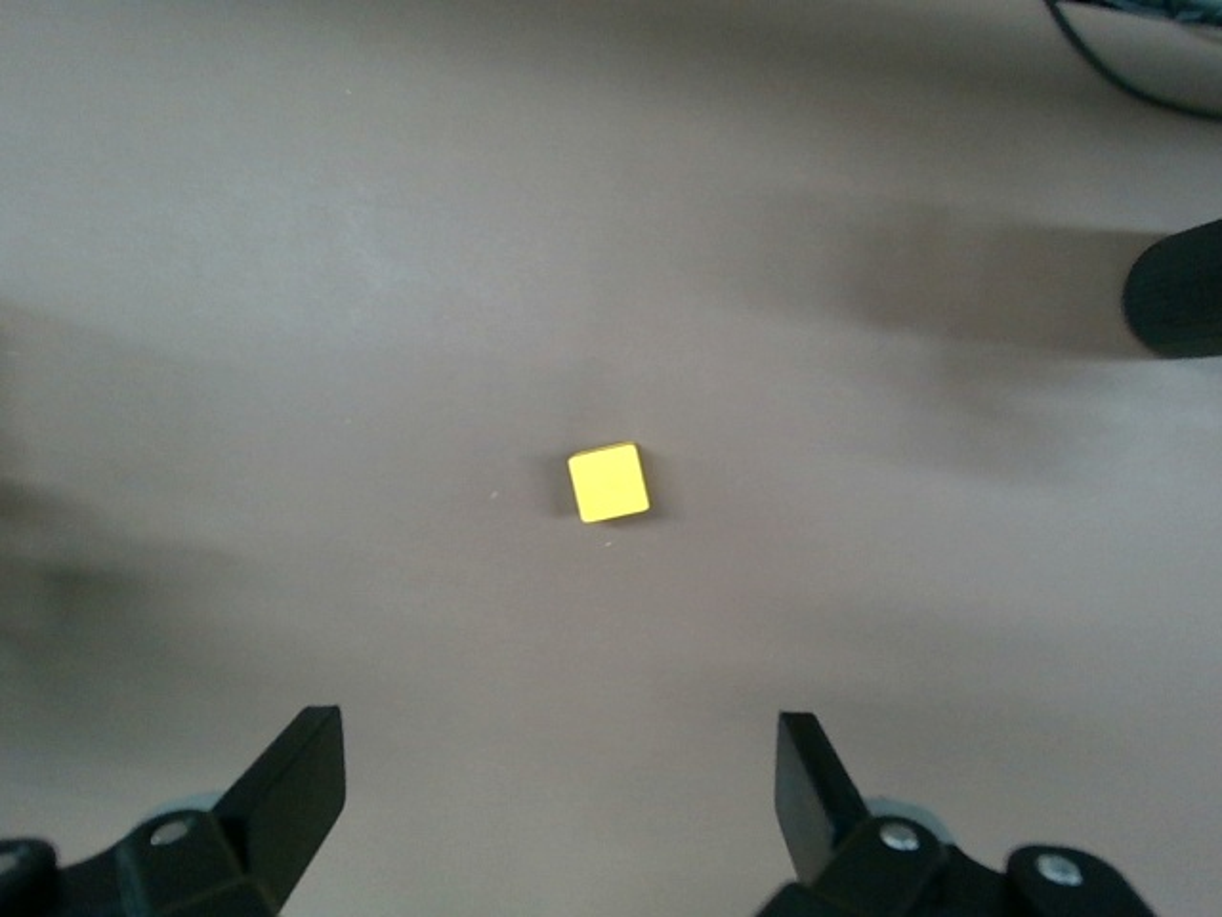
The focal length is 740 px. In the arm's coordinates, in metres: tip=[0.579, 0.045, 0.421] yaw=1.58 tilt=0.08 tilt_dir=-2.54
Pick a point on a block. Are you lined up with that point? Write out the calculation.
Block: at (608, 478)
Going straight down, the gripper lands at: (618, 514)
Offset right in the image ~ -0.007 m
Offset up in the image ~ 0.027 m
Image right, in the arm's axes = (cos(yaw), sin(yaw)) = (cos(1.58), sin(1.58)) = (-0.009, 1.000)
Image up, in the arm's axes = (-sin(yaw), cos(yaw)) = (-1.000, -0.009)
Move = offset right * image right + offset up * image up = -0.007 * (-0.009, 1.000) + 0.027 * (-1.000, -0.009) = (-0.027, -0.007) m
New position = tip + move = (0.579, 0.045) + (-0.027, -0.007) = (0.552, 0.038) m
Distance to move = sqrt((-0.027)**2 + (-0.007)**2) = 0.028 m
Lined up (within 0.02 m)? 0.028 >= 0.02, so no
